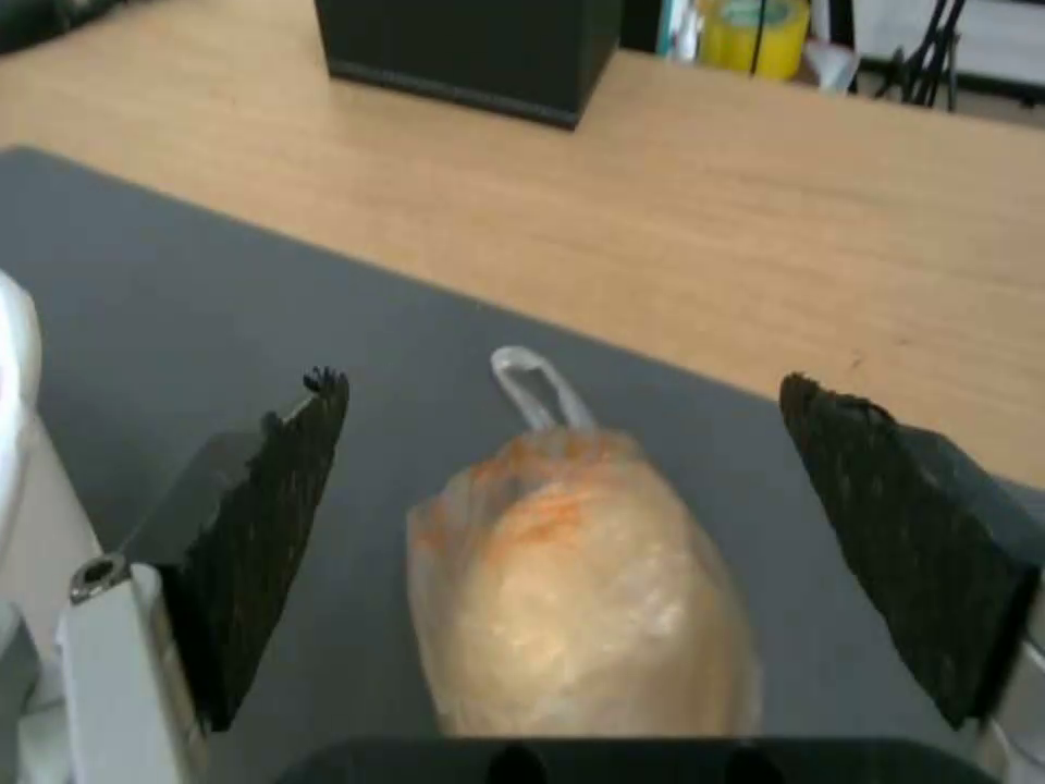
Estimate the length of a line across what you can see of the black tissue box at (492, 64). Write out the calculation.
Real size ≈ 20.5 cm
Edges: (328, 64), (604, 64)
Size in the image = 604 − 328 = 276 px
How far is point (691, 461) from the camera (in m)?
0.21
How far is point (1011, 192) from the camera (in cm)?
31.6
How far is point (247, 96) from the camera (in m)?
0.37
